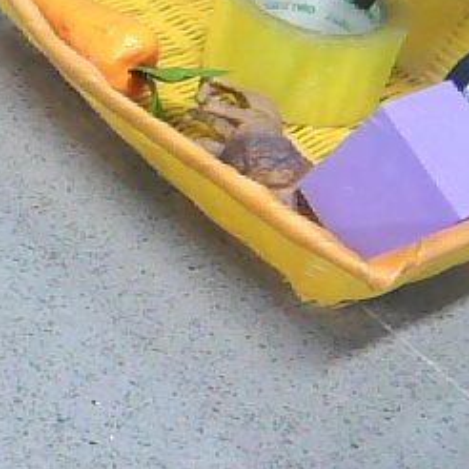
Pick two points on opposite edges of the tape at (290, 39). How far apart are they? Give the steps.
Physical size ≈ 10.5 cm
Opposite edges: (216, 5), (388, 77)
Size in pixels = sqrt((388 - 216)^2 + (77 - 5)^2) = 186 px
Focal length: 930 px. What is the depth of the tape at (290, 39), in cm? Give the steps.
Depth = focal length * physical size / size in pixels = 930 * 10.5 / 186 = 52.5 cm
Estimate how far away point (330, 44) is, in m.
0.501
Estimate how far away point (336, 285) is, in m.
0.375
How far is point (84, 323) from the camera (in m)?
0.411
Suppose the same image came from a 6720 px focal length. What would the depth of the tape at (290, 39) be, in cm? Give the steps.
Depth = focal length * physical size / size in pixels = 6720 * 10.5 / 186 = 379.4 cm
